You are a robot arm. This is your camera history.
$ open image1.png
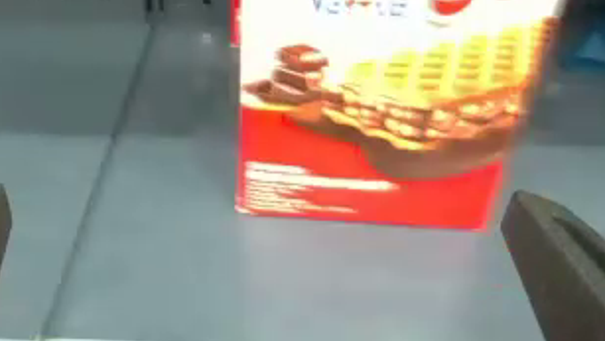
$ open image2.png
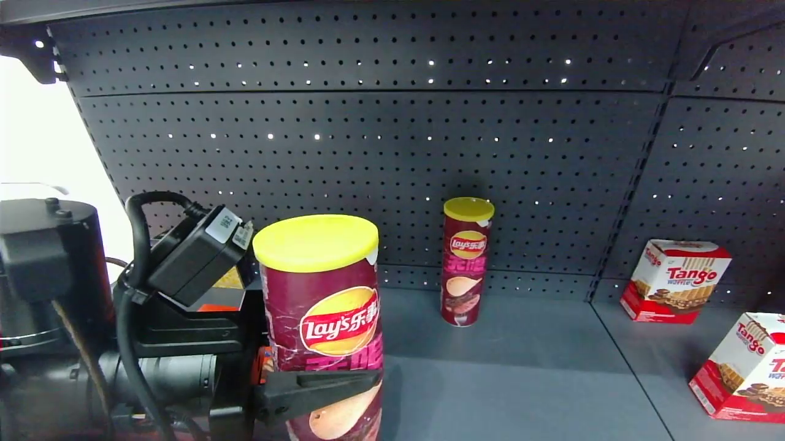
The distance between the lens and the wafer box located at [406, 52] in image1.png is 225 mm.
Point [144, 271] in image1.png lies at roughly 233 mm from the camera.
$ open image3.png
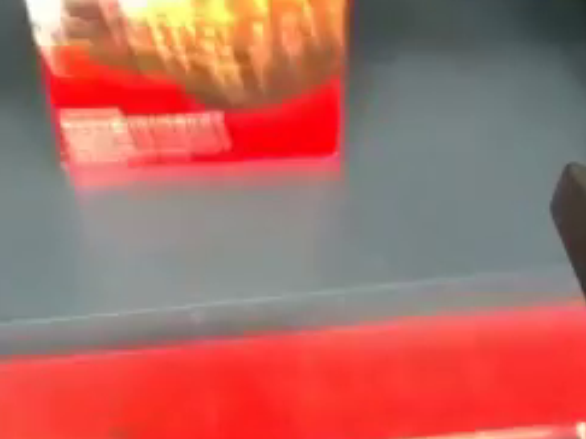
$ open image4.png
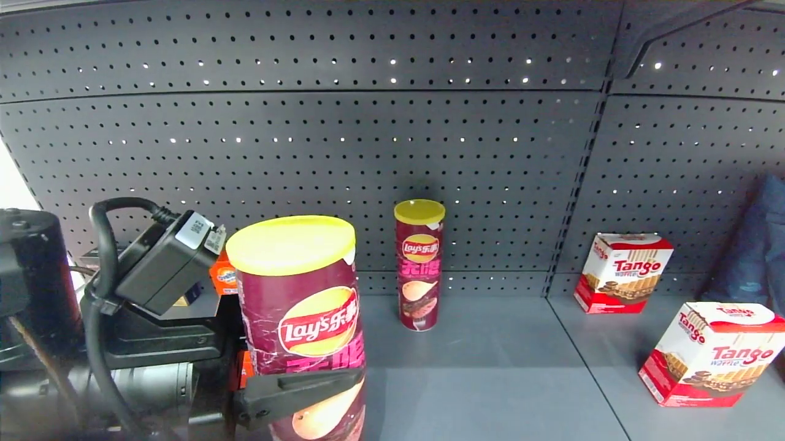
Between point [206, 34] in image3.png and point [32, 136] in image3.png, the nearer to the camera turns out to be point [206, 34] in image3.png.
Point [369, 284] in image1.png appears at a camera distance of 235 mm.
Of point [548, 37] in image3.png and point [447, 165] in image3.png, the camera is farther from point [548, 37] in image3.png.
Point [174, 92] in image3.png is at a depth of 257 mm.
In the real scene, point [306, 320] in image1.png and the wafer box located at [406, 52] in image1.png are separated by 96 mm, point to point.
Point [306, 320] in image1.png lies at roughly 217 mm from the camera.
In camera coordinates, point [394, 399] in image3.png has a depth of 239 mm.
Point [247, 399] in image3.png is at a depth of 232 mm.
